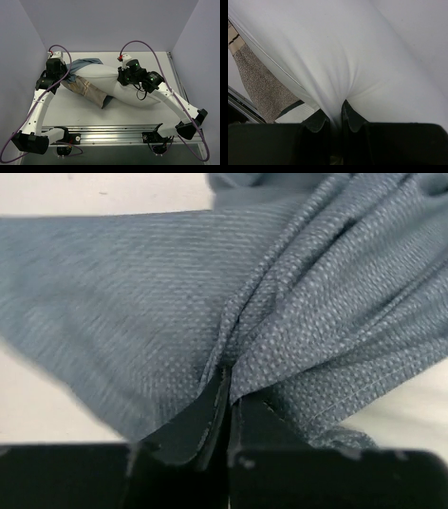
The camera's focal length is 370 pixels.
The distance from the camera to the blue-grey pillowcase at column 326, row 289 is 0.139 metres.
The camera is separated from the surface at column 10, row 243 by 0.194 metres.
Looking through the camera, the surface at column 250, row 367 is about 0.128 metres away.
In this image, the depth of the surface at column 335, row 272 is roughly 0.141 metres.
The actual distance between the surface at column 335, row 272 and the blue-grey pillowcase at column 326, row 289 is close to 0.008 metres.
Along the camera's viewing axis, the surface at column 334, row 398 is 0.141 metres out.
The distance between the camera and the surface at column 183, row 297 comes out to 0.168 metres.
